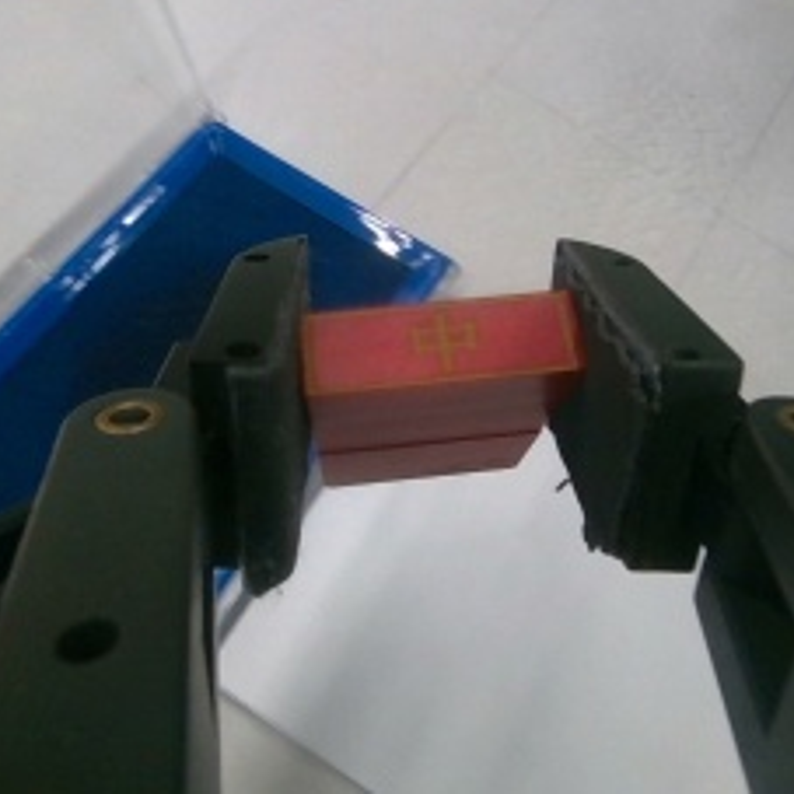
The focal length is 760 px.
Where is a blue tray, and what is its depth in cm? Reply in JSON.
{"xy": [71, 376], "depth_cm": 18.3}
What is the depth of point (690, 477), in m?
0.085
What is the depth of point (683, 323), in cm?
8.8
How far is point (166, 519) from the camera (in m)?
0.064
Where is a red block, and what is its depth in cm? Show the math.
Location: (442, 341)
Edge pixels: (309, 400), (571, 376)
Apparent span = √((571 − 309)² + (400 − 376)²) = 263 px
Real span ≈ 3.4 cm
Depth = focal length × real span / apparent span = 760 × 3.4 / 263 = 9.8 cm
